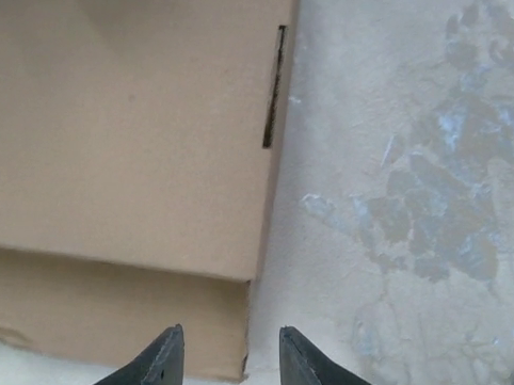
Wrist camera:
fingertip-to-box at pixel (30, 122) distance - 14.9 centimetres
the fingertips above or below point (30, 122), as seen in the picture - below
